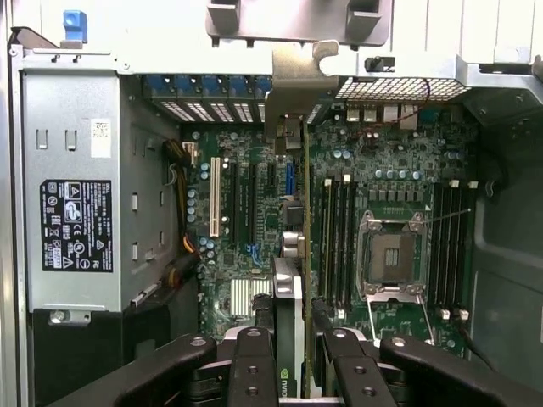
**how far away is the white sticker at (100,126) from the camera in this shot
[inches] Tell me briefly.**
Approximately 8.9in.

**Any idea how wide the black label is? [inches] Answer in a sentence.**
It's about 1.9in across.

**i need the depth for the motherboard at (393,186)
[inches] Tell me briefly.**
Depth: 14.5in.

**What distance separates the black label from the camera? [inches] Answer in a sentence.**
The depth is 9.0in.

